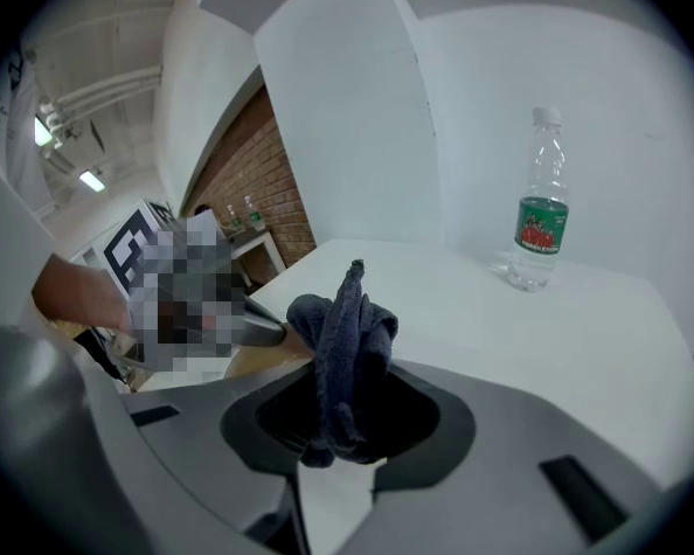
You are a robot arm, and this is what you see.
- Tell me how far into the scene point [334, 270] sits, measured from the camera. (in inches)
- It's roughly 14.5 inches from the lens.
- Estimate the distance from the camera to point [423, 166]. (in inches)
- Approximately 11.1 inches.
- How far is it from point [423, 166] over to point [273, 227]? (in inches)
- About 42.0 inches.
- Point [273, 227] or point [411, 279], farther from camera?
- Probably point [273, 227].
- What depth does the camera see point [457, 303] at? (in inches)
- Looks like 8.5 inches.
- Can you tell me whether point [413, 123] or point [471, 129] is closer to the camera?
- That would be point [471, 129].
